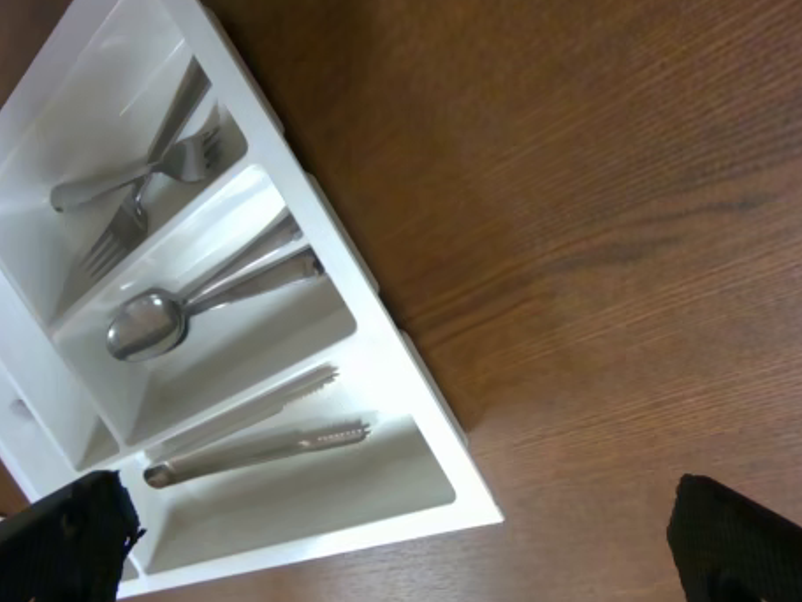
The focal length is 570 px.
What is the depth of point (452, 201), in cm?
29.2
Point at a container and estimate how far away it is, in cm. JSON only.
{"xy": [400, 358], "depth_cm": 27.5}
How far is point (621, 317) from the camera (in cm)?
27.6
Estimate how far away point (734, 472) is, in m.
0.279
